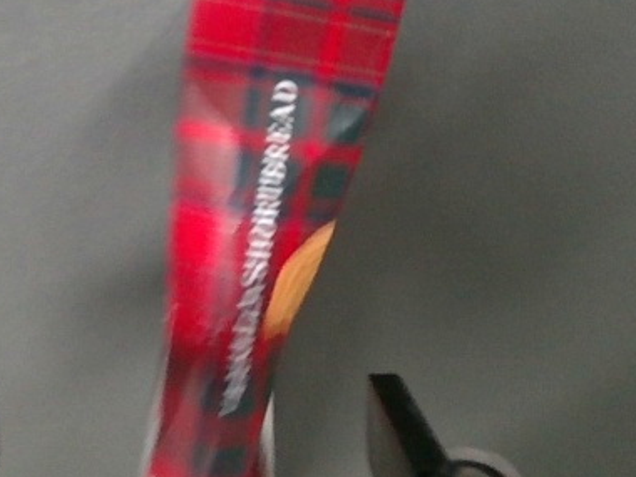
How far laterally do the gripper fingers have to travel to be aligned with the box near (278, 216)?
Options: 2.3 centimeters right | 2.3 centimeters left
2.3 centimeters right
